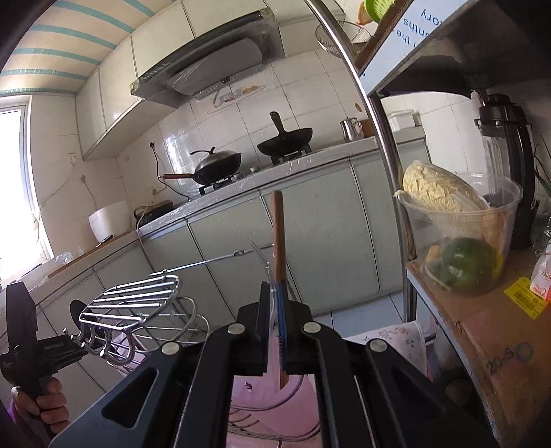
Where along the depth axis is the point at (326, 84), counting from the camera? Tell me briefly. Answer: 44 in or so.
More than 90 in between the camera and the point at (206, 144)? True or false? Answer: False.
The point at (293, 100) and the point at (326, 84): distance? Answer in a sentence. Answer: It comes to 10 in.
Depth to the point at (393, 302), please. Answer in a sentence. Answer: It's 36 in away.
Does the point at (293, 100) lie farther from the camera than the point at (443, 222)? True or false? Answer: True.
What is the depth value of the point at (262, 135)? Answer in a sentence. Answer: The point at (262, 135) sits about 52 in away.
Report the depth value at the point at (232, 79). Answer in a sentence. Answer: The camera is 46 in from the point at (232, 79).
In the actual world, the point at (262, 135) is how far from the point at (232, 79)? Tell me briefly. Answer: roughly 19 in
